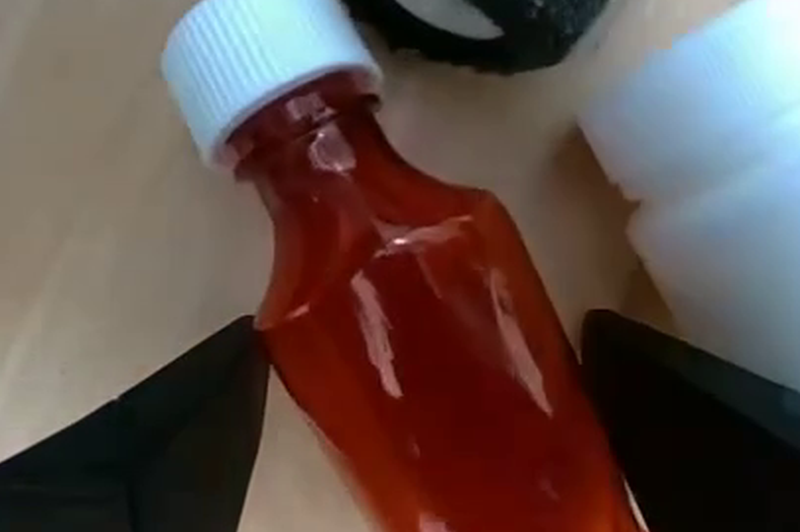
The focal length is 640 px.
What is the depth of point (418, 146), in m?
0.114
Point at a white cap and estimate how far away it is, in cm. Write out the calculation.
Location: (266, 36)
Edge pixels: (174, 94), (345, 14)
Span in the image = sqrt((345 - 174)^2 + (94 - 14)^2) = 189 px
Actual span: about 2.6 cm
Depth = focal length * actual span / span in the image = 640 * 2.6 / 189 = 8.8 cm
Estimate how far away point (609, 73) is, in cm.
11.4
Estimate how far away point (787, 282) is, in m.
0.078
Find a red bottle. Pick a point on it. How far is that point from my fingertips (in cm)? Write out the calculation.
Where the fingertips would meet: at (421, 333), depth: about 11.0 cm
Red bottle: at (424, 361), depth: about 7.9 cm
Forward = object depth - fingertip depth = 7.9 - 11.0 = -3.1 cm
Right of the fingertips: about -0.2 cm
Down from the fingertips: about -0.2 cm
Straight-line distance = sqrt(forward^2 + right^2 + down^2) = sqrt((-3.1)^2 + (-0.2)^2 + (-0.2)^2) = 3.1 cm
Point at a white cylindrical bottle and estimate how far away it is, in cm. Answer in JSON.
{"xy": [797, 174], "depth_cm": 7.7}
